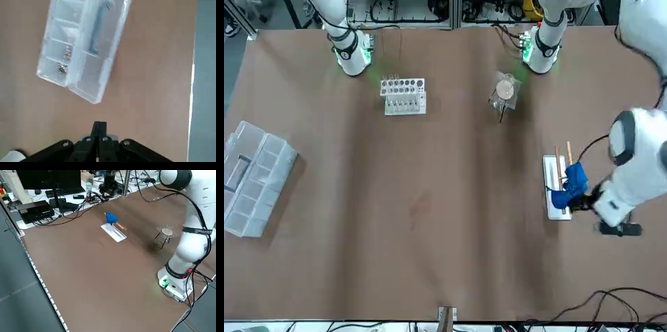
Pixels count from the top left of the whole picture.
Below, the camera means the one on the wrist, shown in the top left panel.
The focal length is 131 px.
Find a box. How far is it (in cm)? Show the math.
Position in the image: (84, 47)
Endpoints: (44, 32), (115, 53)
Span in the image = sqrt((115 - 44)**2 + (53 - 32)**2) = 74 px
Actual span ~ 20.9 cm
Distance from the camera = focal length * actual span / span in the image = 131 * 20.9 / 74 = 37.0 cm
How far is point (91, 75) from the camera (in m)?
0.37
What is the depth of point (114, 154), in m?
0.08
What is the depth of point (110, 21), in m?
0.34
